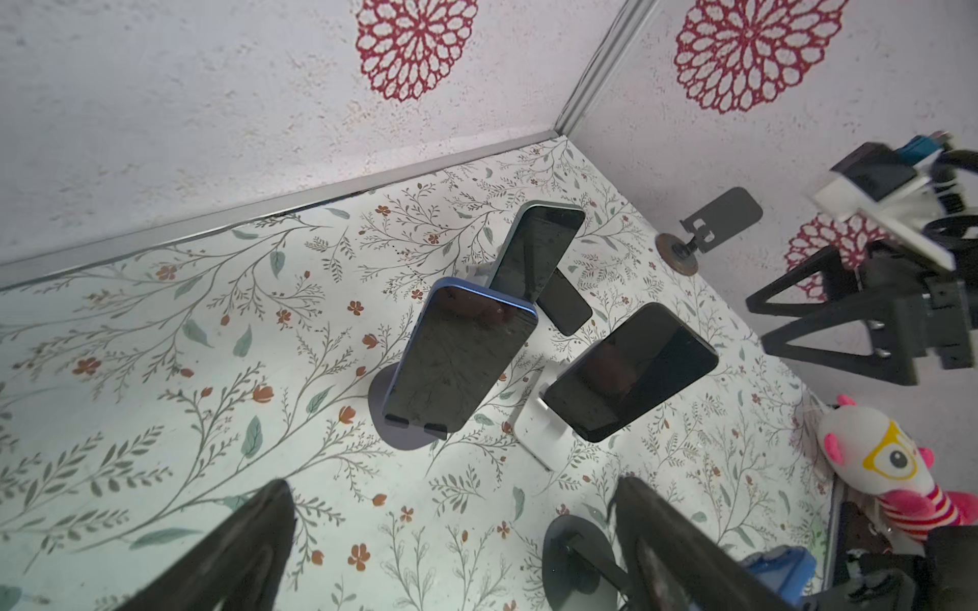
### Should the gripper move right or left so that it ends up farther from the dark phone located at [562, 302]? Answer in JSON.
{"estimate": "left"}

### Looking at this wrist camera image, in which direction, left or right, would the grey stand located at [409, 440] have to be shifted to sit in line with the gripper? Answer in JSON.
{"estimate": "right"}

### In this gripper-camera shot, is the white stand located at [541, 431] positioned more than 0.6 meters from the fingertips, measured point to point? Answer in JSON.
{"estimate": false}

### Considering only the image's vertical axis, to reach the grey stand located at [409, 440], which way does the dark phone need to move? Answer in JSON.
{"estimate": "down"}

